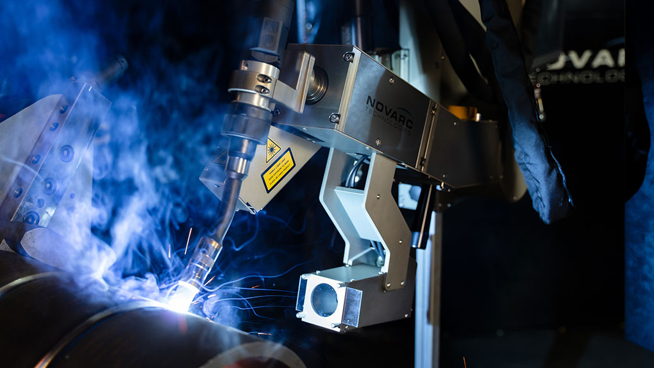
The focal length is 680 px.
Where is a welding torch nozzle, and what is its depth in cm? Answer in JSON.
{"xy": [201, 262], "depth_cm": 72.9}
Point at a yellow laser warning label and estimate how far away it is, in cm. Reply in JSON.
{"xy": [278, 170], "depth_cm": 86.2}
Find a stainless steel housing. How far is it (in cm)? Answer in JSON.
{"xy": [394, 121], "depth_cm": 87.9}
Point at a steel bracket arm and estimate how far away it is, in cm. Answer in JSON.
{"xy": [370, 218], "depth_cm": 88.0}
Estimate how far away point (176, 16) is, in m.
0.999
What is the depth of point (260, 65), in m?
0.725
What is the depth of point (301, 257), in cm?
114.6
